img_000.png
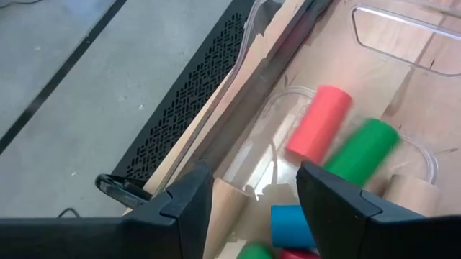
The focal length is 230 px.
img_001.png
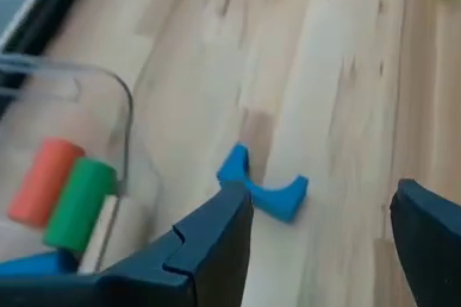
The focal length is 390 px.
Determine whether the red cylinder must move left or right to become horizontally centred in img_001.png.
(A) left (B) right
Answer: B
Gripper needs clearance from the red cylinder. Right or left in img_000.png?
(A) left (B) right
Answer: A
